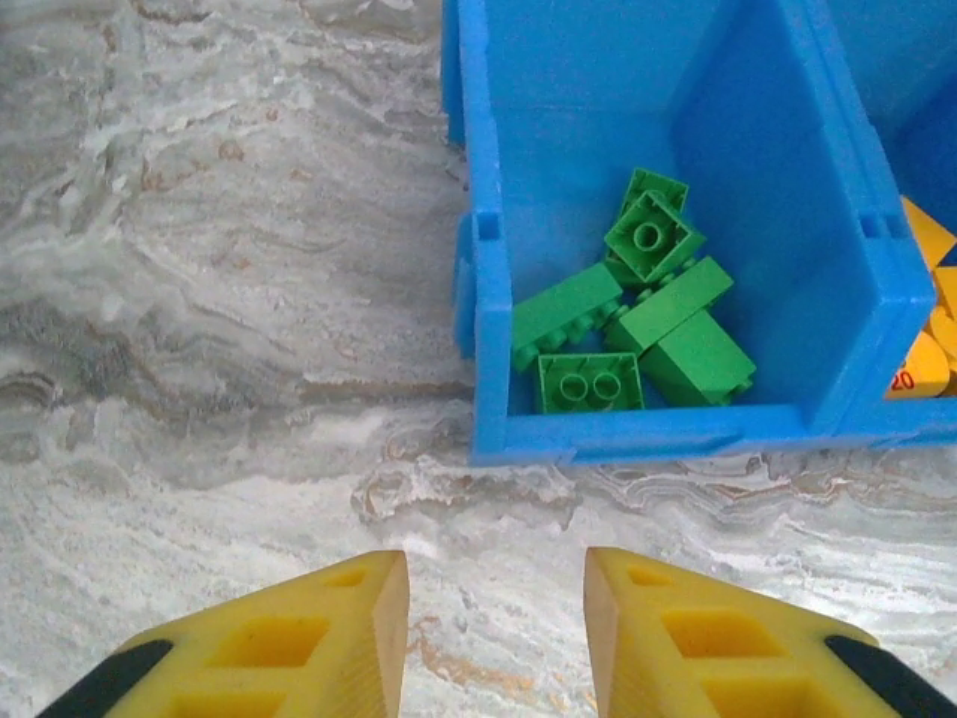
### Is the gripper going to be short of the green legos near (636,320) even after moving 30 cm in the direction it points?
no

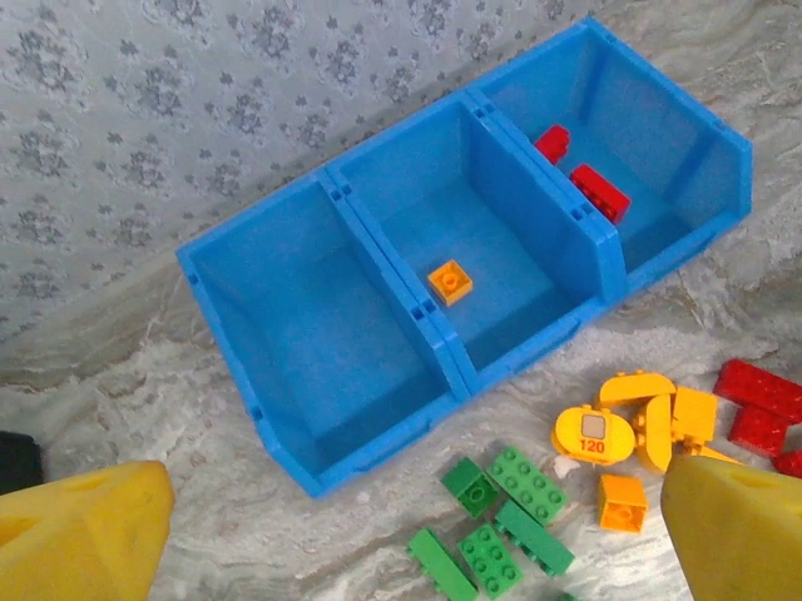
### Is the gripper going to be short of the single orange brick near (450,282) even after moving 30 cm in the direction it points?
yes

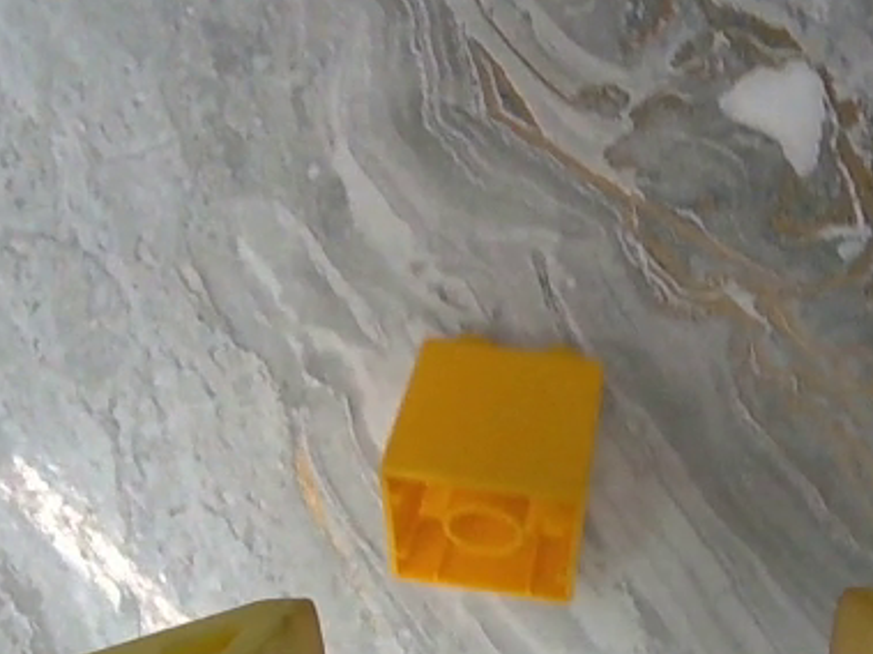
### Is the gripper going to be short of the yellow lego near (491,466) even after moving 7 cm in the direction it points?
no

